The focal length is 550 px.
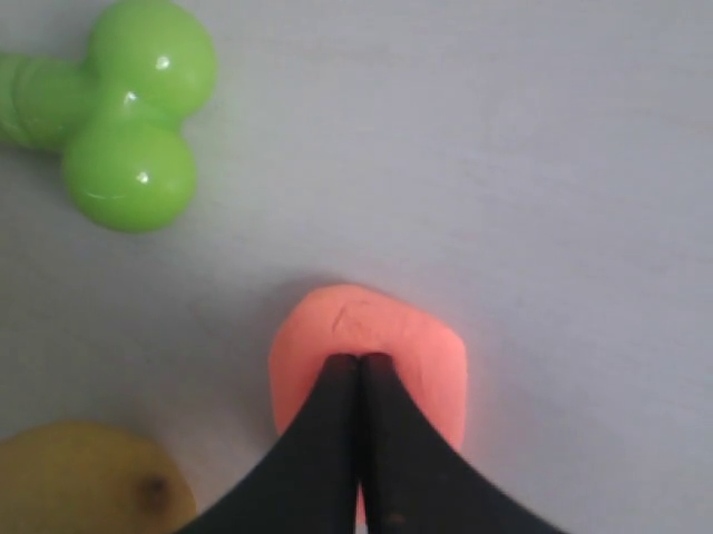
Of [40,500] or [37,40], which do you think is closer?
[40,500]

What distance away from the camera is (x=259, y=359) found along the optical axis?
5.28 inches

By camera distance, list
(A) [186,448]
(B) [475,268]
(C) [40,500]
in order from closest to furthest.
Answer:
1. (C) [40,500]
2. (B) [475,268]
3. (A) [186,448]

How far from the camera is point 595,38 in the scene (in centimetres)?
11.3

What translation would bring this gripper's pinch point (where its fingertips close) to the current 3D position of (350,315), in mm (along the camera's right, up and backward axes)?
(-3, 18, -1)

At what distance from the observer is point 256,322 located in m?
0.134

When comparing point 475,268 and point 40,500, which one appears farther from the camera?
point 475,268

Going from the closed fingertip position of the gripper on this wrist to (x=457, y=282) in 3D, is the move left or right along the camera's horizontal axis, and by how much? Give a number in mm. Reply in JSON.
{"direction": "right", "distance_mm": 21}

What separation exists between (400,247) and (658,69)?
0.063 metres

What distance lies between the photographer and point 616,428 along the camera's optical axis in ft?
0.367

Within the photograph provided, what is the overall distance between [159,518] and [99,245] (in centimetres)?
7.1

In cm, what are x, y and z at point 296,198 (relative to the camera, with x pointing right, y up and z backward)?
(-1.4, 1.1, -13.2)

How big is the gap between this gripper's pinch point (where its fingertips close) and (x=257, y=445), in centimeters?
3.3

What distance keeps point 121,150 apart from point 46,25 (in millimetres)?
60

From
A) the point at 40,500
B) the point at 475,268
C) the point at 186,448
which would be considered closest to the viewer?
the point at 40,500

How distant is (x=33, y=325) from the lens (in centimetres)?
15.4

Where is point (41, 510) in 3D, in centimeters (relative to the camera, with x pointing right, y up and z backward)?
(-5.5, -4.7, -9.7)

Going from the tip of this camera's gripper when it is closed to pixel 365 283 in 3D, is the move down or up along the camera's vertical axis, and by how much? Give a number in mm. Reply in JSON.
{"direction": "up", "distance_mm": 25}

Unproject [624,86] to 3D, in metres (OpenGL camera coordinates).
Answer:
(0.054, 0.032, -0.112)

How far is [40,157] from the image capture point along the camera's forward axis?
153mm

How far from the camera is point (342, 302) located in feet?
0.402

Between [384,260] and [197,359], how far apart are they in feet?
0.180

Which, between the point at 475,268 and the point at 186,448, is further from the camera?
the point at 186,448

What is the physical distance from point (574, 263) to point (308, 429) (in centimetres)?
6.5

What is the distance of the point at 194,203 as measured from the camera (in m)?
0.140

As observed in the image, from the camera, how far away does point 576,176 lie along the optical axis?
11.4 centimetres

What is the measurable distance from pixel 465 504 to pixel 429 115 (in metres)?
0.083
